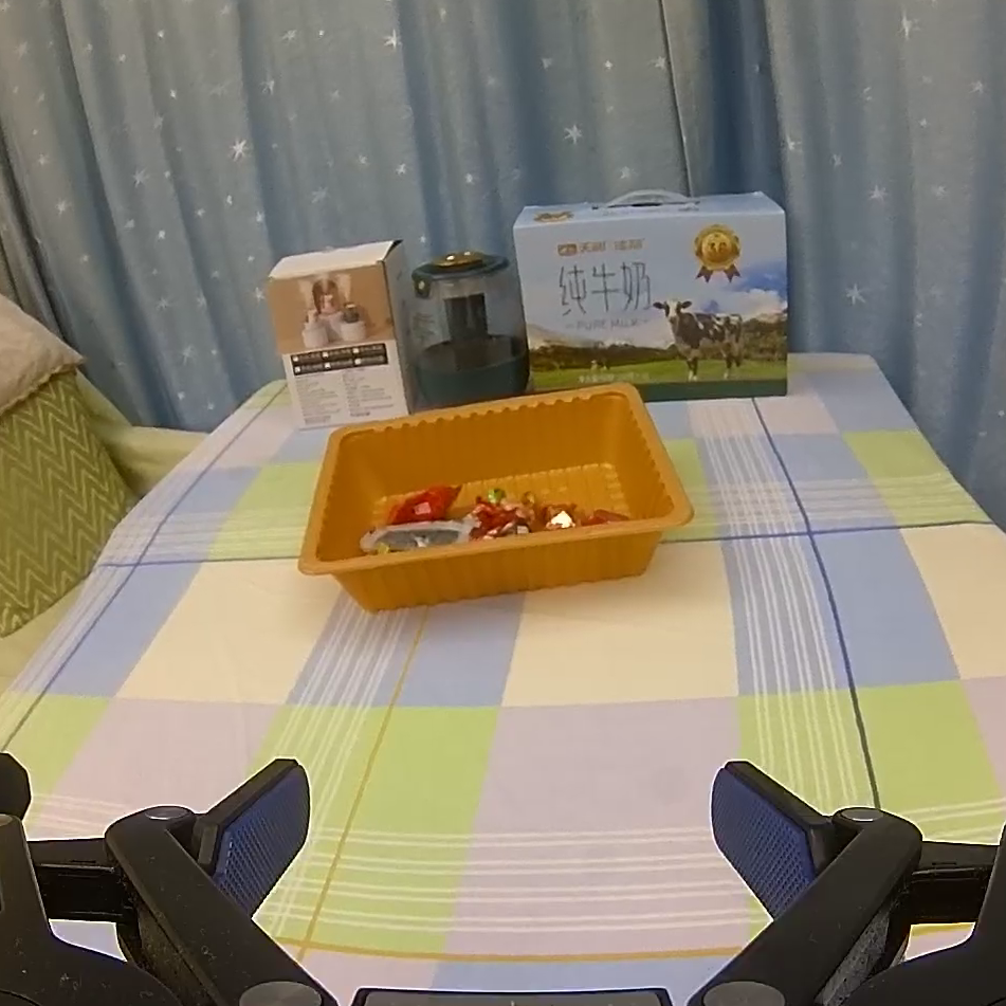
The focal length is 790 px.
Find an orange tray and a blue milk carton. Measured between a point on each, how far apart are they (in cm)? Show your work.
Orange tray: pixel (592, 451), depth: about 69.3 cm
Blue milk carton: pixel (662, 293), depth: about 75.0 cm
Difference across the image: about 19.2 cm
Depth difference = 75.0 - 69.3 = 5.7 cm
Total distance = sqrt(difference across the image^2 + depth difference^2) = sqrt(19.2^2 + 5.7^2) = 20.0 cm
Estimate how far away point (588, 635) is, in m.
0.532
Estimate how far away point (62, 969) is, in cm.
5.6
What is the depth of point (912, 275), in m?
0.830
